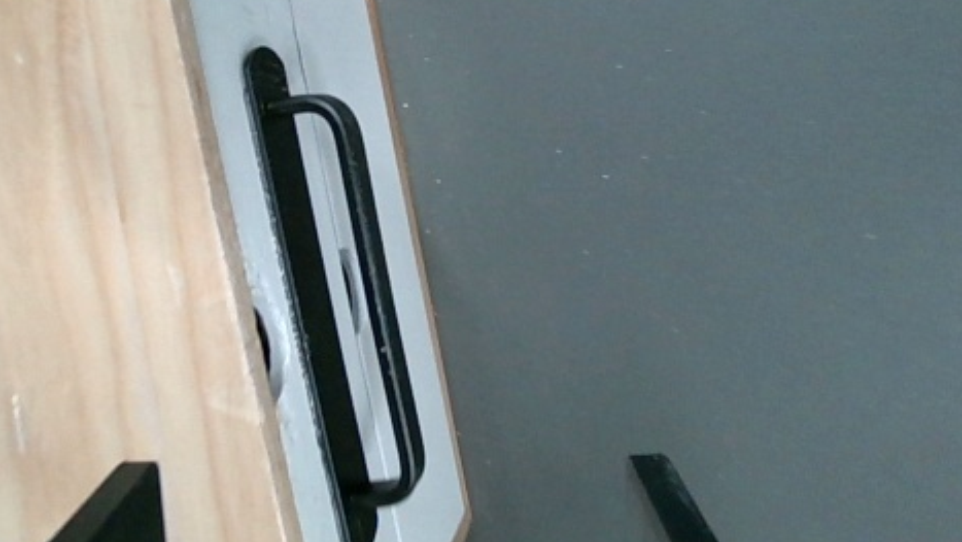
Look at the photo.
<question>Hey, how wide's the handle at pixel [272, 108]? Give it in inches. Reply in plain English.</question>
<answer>The real-world width of the handle at pixel [272, 108] is close to 1.4 in.</answer>
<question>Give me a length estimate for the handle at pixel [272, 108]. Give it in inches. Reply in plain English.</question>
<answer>Measured along its longest side, the handle at pixel [272, 108] is about 6.5 in.</answer>
